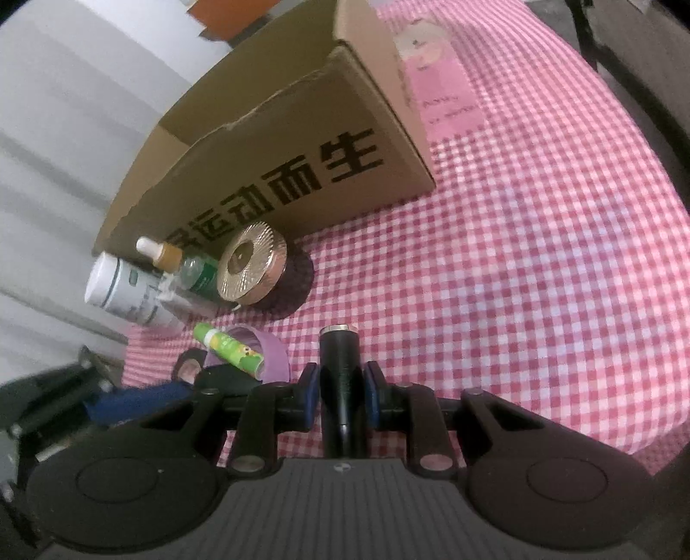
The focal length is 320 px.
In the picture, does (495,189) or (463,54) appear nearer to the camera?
(495,189)

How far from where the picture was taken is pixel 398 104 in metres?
0.149

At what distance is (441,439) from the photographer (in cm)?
6.5

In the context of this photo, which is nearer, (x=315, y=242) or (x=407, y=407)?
(x=407, y=407)

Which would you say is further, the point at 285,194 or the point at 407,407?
the point at 285,194

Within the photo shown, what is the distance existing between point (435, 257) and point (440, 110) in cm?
12.1

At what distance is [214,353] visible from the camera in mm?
202

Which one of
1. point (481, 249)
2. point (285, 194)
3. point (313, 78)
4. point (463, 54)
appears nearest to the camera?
point (313, 78)

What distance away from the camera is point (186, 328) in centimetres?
28.8

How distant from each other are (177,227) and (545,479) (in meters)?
0.244

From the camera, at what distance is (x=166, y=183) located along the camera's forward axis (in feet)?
0.537

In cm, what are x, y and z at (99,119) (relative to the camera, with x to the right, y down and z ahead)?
(-101.7, -72.9, 91.2)

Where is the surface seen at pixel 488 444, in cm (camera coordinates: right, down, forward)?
(3.3, 3.4, 6.2)

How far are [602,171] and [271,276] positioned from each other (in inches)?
7.67

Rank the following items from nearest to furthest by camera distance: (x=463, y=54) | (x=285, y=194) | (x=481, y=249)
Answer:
(x=481, y=249)
(x=285, y=194)
(x=463, y=54)

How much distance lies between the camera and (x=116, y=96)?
954mm

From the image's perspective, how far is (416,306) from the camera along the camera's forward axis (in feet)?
0.520

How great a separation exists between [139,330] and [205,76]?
333 millimetres

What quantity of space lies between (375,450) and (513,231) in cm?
12.4

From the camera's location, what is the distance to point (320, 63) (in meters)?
0.275

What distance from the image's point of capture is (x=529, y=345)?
119 millimetres

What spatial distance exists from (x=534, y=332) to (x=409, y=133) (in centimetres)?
11.4

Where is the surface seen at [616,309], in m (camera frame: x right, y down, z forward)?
(0.116, 0.007, 0.100)
